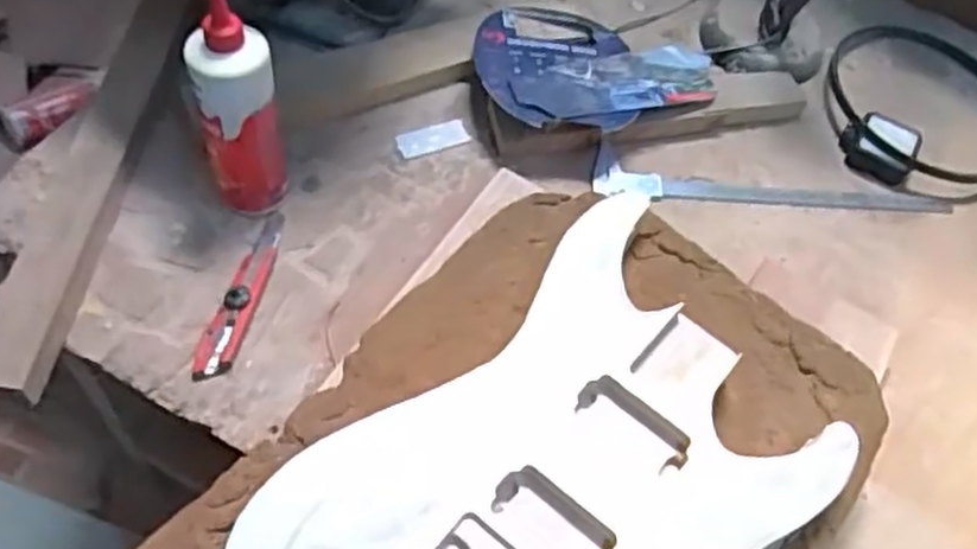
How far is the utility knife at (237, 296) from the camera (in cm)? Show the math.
Edges: (278, 212), (204, 380)
True size parallel to the image plane ≈ 16.3 cm
Size in the image = √((278 - 204)² + (380 - 212)²) = 184 px
Focal length ≈ 860 px
Depth = focal length × true size / size in the image = 860 × 16.3 / 184 = 76.2 cm
